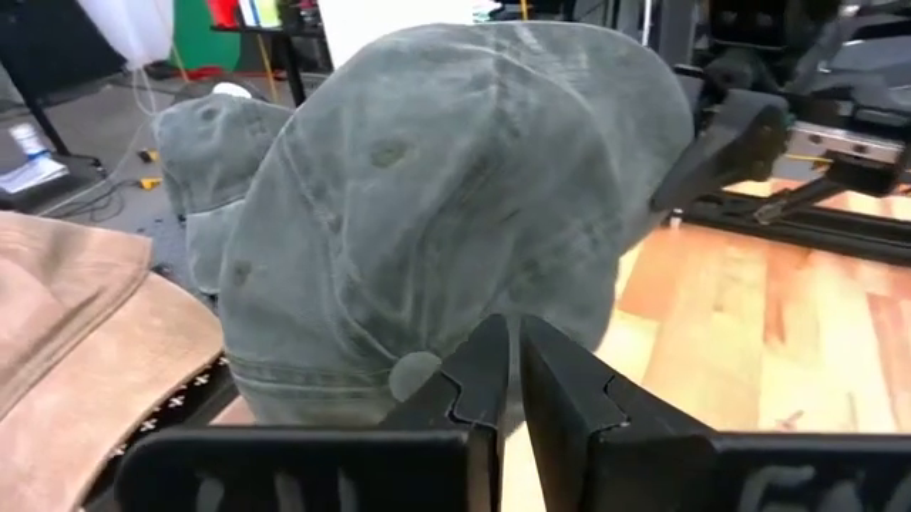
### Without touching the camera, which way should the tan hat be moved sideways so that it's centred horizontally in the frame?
right

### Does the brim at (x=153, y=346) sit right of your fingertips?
no

